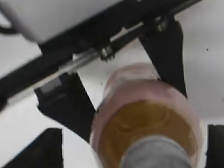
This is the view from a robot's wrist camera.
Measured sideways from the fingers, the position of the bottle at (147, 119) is 0.5cm to the right.
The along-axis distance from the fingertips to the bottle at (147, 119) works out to 2.4cm.
